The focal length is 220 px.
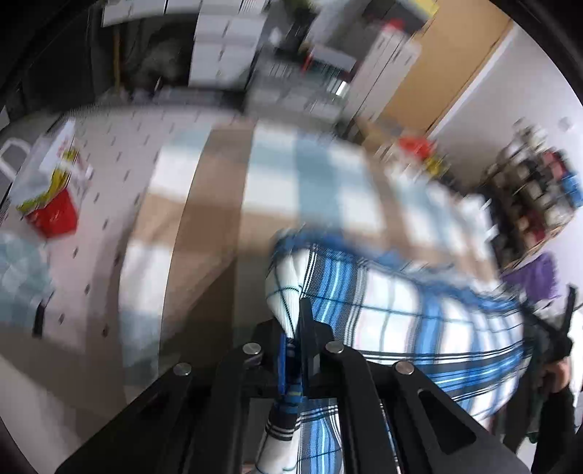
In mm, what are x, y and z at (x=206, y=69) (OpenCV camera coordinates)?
(-438, -894, 796)

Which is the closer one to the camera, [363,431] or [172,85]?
[363,431]

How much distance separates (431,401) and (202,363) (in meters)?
0.15

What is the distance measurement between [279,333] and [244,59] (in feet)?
3.94

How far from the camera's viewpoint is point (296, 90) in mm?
813

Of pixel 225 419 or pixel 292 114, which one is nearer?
pixel 225 419

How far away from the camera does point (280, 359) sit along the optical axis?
75 millimetres

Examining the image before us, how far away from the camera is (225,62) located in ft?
2.56

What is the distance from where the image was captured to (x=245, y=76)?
869 millimetres

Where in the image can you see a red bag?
[51, 215]

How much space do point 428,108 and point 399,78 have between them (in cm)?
74.3

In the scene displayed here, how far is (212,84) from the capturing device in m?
0.88

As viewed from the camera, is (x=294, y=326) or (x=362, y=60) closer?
(x=294, y=326)

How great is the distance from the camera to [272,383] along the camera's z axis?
65mm

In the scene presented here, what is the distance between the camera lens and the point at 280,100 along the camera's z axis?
33.49 inches

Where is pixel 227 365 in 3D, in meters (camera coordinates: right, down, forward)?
(-0.022, 0.039, 0.067)

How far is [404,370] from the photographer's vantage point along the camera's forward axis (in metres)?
0.06

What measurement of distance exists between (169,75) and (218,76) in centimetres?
28.7
